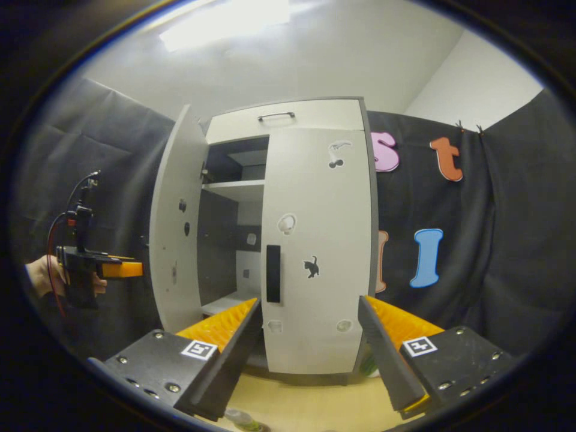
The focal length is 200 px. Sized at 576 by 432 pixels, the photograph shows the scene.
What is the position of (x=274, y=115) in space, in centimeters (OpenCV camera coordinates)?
(-4.9, -34.9, 51.5)

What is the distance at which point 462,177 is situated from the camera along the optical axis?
63.9 cm

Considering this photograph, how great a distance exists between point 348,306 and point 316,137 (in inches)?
19.05

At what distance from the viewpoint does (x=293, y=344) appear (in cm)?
39.4

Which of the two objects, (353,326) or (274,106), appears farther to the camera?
(274,106)

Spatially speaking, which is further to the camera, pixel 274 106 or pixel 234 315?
pixel 274 106

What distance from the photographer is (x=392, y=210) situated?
0.72m

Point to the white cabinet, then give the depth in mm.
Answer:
(283, 120), 507 mm

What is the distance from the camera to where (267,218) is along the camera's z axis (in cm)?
45.4

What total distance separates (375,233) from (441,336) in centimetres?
36.4

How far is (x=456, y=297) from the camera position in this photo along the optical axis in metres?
0.60

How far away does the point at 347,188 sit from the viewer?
42.3 centimetres

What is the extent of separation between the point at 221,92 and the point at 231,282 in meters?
2.04

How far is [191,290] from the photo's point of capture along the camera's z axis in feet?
1.52

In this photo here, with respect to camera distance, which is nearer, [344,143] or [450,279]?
[344,143]

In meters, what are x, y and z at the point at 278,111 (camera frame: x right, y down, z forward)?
(-0.039, -0.367, 0.518)

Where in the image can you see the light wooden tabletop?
[307,402]

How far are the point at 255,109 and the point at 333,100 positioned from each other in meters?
0.25

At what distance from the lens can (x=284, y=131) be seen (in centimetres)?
48.7
